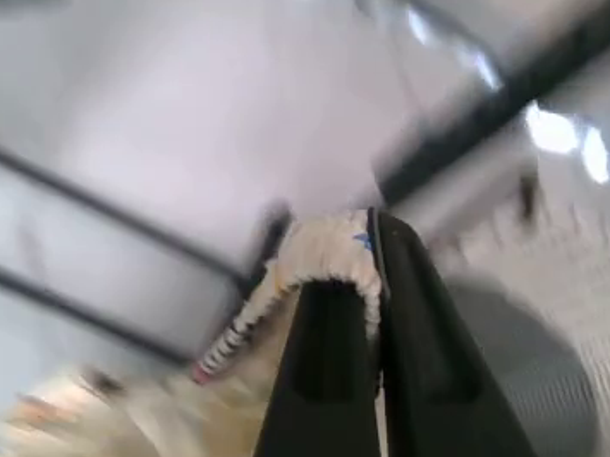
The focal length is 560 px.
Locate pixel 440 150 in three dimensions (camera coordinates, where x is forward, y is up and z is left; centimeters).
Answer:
(35.7, 5.0, -8.7)

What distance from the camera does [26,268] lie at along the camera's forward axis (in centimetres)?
70.5

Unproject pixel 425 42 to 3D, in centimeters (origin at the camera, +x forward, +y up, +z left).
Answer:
(116.5, 39.0, -25.0)

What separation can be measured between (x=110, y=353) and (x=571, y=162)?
3.401 feet

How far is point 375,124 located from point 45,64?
557 millimetres

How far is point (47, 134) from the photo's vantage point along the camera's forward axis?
2.575 feet

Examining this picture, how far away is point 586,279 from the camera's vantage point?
526 mm

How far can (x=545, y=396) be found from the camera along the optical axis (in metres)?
0.659

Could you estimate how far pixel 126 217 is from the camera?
2.583 ft

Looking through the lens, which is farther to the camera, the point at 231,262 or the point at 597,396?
the point at 231,262

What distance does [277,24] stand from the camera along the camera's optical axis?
3.393ft

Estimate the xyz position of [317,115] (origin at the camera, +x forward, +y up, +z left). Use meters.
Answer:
(0.993, 0.200, -0.020)

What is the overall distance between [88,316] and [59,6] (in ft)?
1.630

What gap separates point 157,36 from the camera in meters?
0.922

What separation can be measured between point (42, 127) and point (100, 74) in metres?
0.130

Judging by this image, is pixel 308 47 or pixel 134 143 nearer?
pixel 134 143

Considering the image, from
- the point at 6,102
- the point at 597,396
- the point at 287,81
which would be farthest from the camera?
the point at 287,81

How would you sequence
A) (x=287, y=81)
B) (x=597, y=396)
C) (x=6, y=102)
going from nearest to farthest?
1. (x=597, y=396)
2. (x=6, y=102)
3. (x=287, y=81)

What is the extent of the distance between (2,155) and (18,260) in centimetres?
15.0

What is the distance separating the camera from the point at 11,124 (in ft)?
2.518

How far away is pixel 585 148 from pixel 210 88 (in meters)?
0.864

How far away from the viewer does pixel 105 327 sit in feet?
2.351
